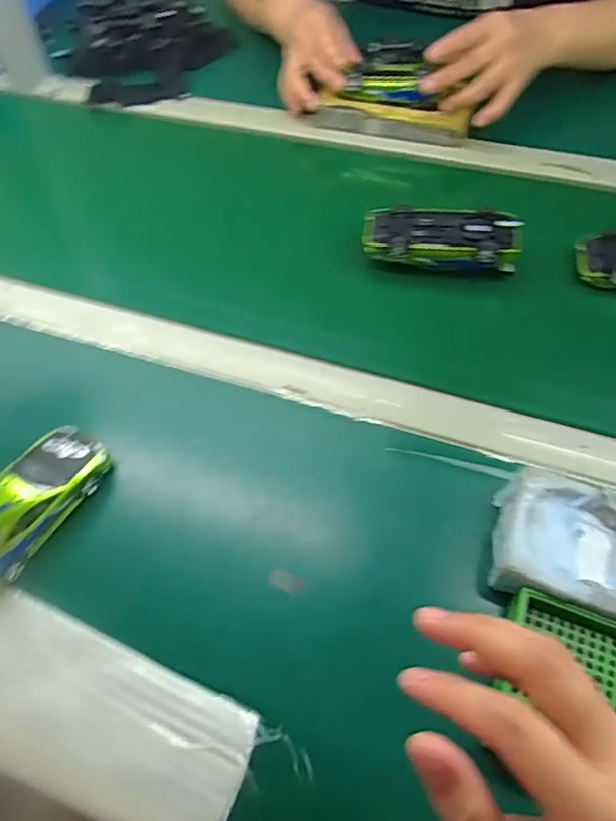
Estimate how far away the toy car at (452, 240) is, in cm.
53.0
